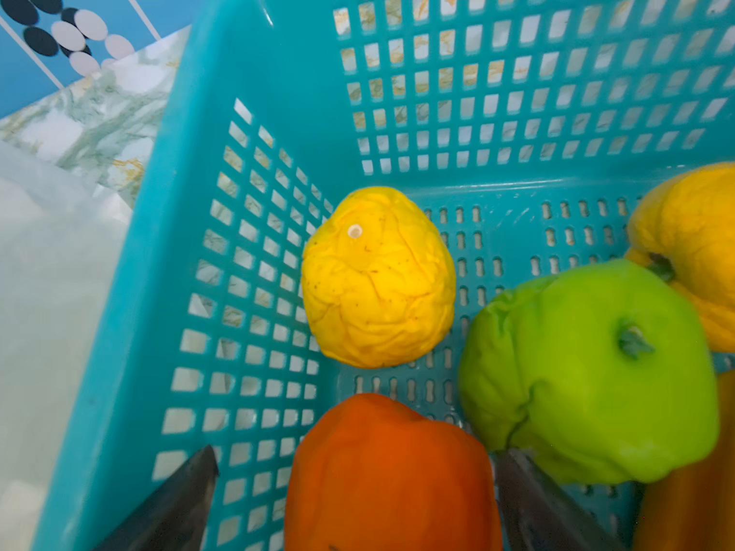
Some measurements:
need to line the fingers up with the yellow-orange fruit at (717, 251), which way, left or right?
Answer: right
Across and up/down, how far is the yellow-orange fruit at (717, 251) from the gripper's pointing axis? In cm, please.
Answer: You'd move 12.0 cm to the right and 4.8 cm up.
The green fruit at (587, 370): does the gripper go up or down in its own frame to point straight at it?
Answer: In the end effector's frame, pointing straight at the green fruit at (587, 370) requires the gripper to move up.
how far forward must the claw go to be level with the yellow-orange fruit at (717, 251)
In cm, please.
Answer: Close to 3.5 cm.
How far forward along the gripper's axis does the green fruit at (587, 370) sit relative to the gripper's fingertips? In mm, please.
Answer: About 7 mm.
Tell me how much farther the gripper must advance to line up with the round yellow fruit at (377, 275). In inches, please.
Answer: 1.6 in from the fingertips.
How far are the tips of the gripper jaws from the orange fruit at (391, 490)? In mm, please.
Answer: The gap is 15 mm.
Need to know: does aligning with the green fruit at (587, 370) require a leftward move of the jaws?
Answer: no
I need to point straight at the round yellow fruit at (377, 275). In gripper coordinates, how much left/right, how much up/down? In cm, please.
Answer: To line the gripper up with the round yellow fruit at (377, 275) in its own frame, it should move 1.0 cm to the right and 3.8 cm up.
